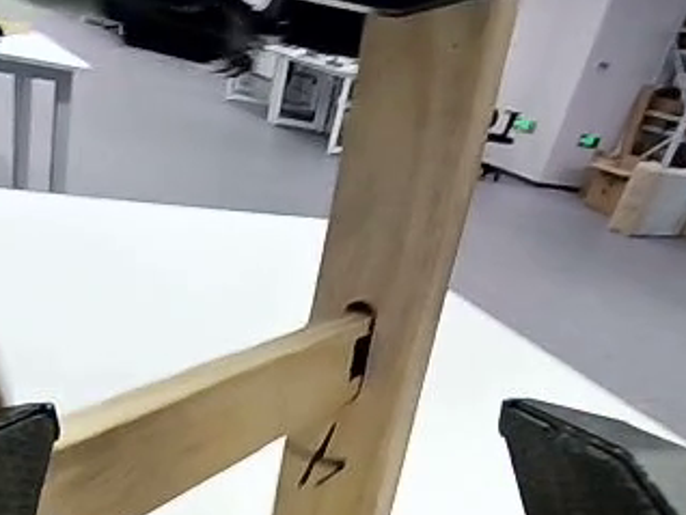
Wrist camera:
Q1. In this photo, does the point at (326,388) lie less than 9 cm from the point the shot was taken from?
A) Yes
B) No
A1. B

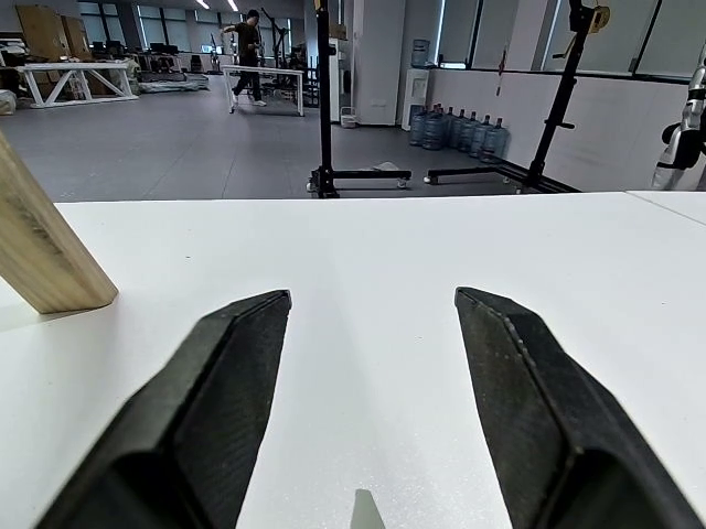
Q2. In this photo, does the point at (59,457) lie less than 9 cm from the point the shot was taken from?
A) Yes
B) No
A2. B

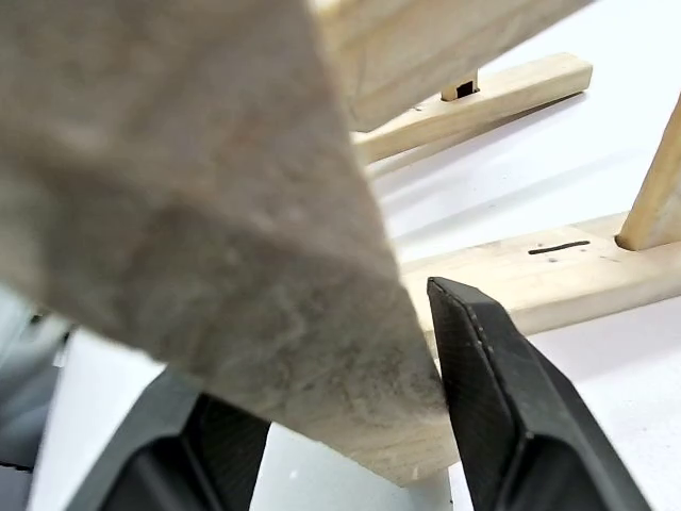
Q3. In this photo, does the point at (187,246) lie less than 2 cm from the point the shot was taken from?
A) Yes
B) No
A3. B

